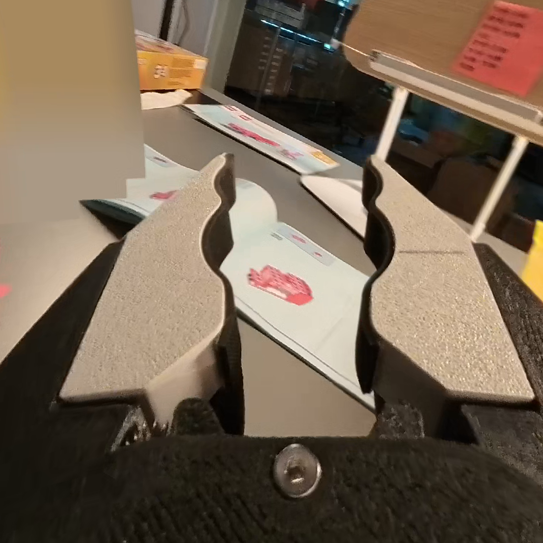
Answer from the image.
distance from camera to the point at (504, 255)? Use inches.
19.3 inches.

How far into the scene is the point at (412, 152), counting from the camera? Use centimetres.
286.5 centimetres.

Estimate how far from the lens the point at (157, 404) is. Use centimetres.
7.1 centimetres.

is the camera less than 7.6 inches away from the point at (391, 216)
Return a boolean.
True

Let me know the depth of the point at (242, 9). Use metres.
3.319 metres.

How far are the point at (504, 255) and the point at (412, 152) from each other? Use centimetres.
266.1 centimetres.

